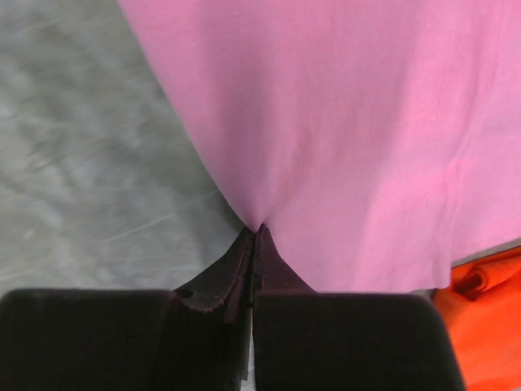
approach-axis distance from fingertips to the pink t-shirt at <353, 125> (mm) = 17
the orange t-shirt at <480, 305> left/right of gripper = right
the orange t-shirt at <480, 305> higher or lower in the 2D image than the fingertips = lower
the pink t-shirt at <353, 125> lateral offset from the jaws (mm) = right by 38
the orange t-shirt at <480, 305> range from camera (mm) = 200
